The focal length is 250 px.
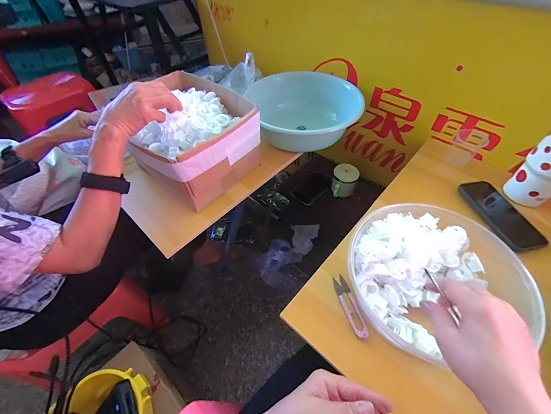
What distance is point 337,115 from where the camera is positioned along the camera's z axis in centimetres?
67.7

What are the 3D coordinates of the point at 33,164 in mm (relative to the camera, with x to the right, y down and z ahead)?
(-580, -100, 600)

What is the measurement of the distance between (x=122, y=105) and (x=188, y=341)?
2.511 feet

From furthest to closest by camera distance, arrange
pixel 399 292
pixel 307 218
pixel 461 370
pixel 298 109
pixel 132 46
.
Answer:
pixel 132 46
pixel 307 218
pixel 298 109
pixel 399 292
pixel 461 370

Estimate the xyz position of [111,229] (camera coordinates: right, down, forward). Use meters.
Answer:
(-0.282, 0.038, 0.433)

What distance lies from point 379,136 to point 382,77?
1.386ft

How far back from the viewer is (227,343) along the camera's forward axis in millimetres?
853

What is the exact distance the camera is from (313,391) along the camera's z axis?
0.946 feet

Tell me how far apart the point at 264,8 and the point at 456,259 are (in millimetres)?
931

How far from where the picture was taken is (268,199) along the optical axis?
3.923 ft

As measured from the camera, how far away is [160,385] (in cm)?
56.3

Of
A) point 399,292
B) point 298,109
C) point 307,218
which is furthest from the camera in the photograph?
point 307,218

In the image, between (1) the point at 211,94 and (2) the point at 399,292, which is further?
(1) the point at 211,94

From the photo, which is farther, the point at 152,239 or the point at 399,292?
the point at 152,239

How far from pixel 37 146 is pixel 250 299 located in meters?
0.791

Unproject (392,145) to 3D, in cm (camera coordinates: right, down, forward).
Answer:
(35.5, -18.7, 75.9)

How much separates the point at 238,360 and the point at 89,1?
6.004 ft

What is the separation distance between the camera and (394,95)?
659mm

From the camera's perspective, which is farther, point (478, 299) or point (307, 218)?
point (307, 218)

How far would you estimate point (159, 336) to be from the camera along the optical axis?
845mm

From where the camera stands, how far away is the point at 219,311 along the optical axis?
0.921m

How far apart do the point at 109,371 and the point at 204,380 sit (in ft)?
1.317

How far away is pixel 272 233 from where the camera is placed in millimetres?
1096
